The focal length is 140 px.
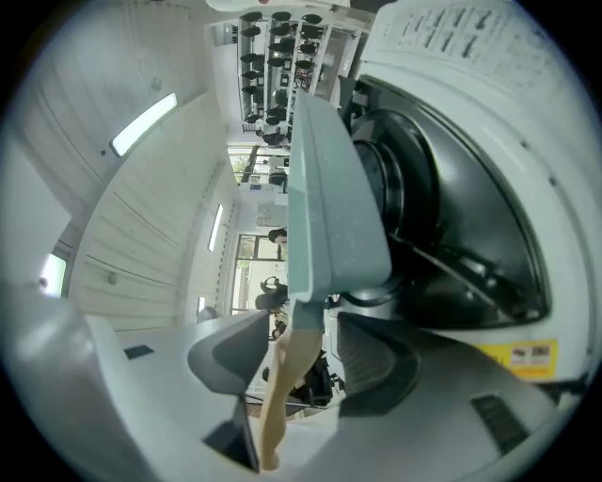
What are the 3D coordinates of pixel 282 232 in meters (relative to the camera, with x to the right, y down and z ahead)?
(-0.286, -0.115, 2.033)

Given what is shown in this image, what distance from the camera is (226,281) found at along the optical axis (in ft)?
13.03

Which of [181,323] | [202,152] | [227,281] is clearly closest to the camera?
[181,323]

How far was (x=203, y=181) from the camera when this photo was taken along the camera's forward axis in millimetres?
2778

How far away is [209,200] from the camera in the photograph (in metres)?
2.92

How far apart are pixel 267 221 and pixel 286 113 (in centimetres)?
310.8

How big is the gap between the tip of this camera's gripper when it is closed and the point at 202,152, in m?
3.84

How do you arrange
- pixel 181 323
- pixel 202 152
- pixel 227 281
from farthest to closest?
pixel 227 281 > pixel 202 152 > pixel 181 323

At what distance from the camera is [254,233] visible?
187.54 inches

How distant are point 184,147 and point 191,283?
2712 millimetres

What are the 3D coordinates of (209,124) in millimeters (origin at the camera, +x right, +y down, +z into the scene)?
(-2214, -2743, 2450)

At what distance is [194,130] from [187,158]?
0.65 meters

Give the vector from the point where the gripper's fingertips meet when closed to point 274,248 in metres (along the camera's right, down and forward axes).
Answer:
(-0.997, 0.233, 4.864)

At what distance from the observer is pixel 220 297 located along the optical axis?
12.126 ft

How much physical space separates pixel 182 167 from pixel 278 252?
12.208 feet

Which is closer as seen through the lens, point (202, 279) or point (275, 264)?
point (202, 279)

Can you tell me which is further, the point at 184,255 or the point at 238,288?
the point at 238,288

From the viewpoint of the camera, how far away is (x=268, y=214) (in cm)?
467.0

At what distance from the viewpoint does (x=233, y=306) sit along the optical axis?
395.1 cm

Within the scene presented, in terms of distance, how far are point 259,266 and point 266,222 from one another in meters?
1.49

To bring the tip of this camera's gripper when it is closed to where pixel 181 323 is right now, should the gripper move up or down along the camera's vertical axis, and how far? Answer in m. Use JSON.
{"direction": "down", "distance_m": 1.455}

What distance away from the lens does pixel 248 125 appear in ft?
21.94

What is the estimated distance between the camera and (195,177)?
243.8 cm

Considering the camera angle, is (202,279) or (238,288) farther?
(238,288)

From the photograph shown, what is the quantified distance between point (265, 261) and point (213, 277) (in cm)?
171.7

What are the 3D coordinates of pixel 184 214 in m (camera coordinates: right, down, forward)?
(-2.286, -0.503, 2.273)
